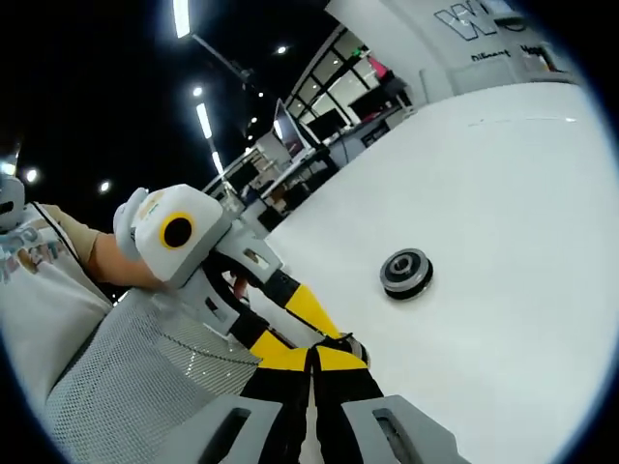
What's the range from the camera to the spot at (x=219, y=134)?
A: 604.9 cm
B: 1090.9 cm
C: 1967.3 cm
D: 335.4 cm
D
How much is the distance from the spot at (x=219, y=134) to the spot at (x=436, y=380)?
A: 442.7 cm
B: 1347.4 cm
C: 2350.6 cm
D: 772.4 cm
A
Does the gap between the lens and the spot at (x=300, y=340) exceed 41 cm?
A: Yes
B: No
B
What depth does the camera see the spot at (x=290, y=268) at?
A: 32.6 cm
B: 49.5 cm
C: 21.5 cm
A
